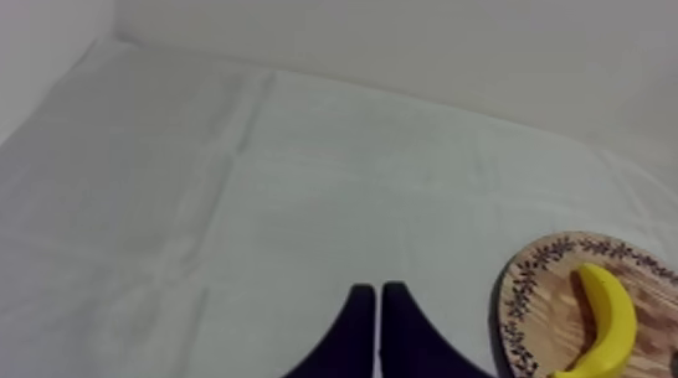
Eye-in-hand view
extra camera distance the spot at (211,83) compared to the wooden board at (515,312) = 21.9 cm
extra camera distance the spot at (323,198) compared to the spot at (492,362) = 11.8 cm
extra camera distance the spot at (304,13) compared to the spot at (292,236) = 21.3 cm
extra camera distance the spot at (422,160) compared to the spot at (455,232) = 9.1 cm
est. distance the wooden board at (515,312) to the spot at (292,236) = 20.3 cm
